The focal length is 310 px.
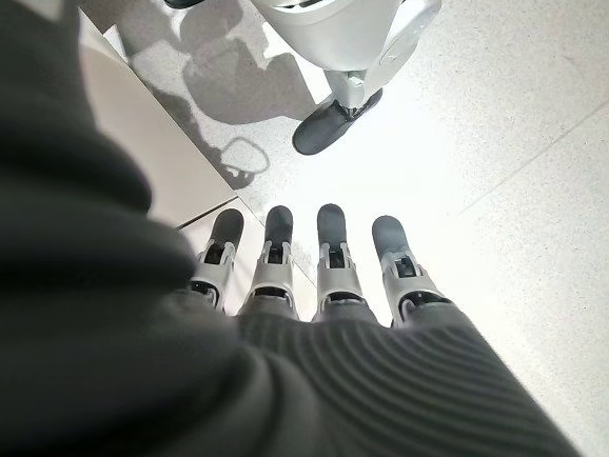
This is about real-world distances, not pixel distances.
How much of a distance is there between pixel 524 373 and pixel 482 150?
1.375ft

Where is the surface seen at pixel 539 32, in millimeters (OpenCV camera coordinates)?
(367, -308, 509)

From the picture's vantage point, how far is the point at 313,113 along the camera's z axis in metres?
0.507

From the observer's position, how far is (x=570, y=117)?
53.2 cm

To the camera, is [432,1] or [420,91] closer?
[432,1]

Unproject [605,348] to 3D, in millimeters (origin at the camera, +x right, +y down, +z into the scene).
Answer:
(545, 217, 608)

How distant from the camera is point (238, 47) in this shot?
50.5cm

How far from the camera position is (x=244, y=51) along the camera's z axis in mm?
507

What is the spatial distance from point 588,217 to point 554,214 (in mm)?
57

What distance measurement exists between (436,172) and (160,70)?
0.498 metres

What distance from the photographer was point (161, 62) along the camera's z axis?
1.653ft

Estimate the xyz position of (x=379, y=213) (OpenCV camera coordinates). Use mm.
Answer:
(130, -28, 558)

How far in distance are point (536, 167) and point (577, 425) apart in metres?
0.509

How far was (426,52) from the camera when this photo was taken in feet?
1.687

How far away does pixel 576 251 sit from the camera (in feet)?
1.883

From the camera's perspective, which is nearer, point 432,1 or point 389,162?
point 432,1

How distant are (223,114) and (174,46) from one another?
0.449 feet

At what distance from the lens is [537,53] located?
1.688ft

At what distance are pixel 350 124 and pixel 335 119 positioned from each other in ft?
0.109

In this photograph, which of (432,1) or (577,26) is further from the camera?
(577,26)

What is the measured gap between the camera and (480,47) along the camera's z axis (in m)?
0.513
